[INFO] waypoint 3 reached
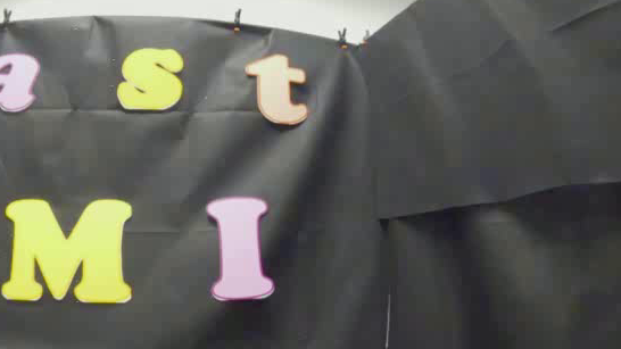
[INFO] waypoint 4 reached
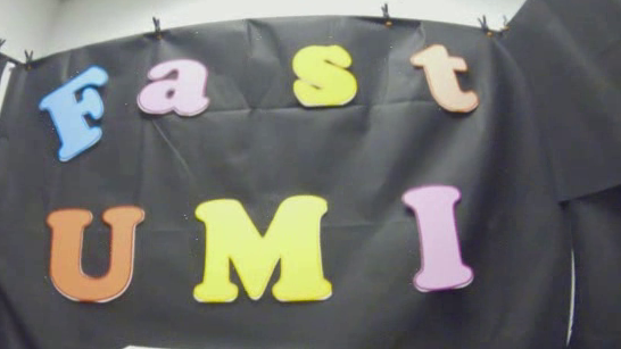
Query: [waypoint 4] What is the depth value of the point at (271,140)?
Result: 104.4 centimeters
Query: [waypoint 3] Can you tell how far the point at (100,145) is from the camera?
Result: 88.6 centimeters
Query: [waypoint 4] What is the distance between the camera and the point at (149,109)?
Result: 103.3 centimeters
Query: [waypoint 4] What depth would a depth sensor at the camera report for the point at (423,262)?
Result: 91.4 centimeters
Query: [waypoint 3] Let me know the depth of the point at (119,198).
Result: 86.8 centimeters
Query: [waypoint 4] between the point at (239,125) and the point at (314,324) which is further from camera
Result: The point at (239,125)
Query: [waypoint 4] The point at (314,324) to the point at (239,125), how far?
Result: 66.0 centimeters
